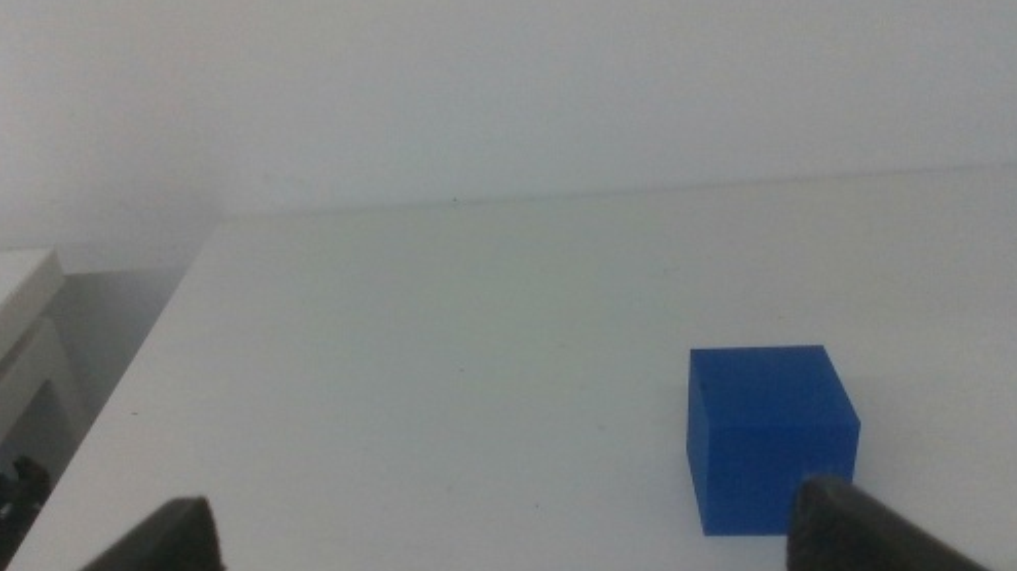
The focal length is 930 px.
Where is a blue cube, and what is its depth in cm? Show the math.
Pixel: (773, 417)
Edges: (770, 349), (776, 533)
Size in the image = sqrt((776 - 770)^2 + (533 - 349)^2) = 184 px
Real size ≈ 6.6 cm
Depth = focal length * real size / size in the image = 930 * 6.6 / 184 = 33.4 cm
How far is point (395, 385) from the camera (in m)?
0.446
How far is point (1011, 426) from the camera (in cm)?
37.8
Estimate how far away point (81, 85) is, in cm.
60.1
